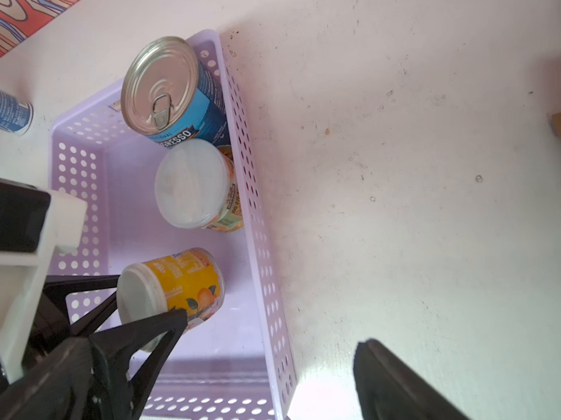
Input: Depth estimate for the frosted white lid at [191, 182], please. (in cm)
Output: 23.3 centimetres
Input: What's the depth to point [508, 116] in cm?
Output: 26.2 centimetres
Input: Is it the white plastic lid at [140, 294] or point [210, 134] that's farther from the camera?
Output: Point [210, 134]
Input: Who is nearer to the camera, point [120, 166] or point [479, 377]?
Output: Point [479, 377]
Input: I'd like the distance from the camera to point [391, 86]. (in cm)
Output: 28.8 centimetres
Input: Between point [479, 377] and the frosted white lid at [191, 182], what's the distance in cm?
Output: 26.5 centimetres
